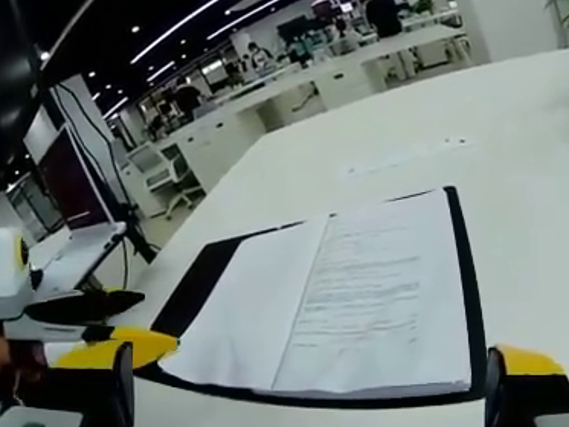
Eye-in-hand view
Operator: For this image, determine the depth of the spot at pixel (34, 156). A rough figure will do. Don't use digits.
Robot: Three hundred eighty-six centimetres
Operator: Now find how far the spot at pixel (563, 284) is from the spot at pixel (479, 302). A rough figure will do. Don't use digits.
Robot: Nine centimetres
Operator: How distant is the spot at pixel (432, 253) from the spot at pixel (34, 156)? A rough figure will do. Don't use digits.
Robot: Five hundred forty-eight centimetres
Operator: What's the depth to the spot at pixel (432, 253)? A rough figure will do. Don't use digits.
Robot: Thirty-three centimetres
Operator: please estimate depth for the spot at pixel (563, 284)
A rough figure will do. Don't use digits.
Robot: Twenty-one centimetres
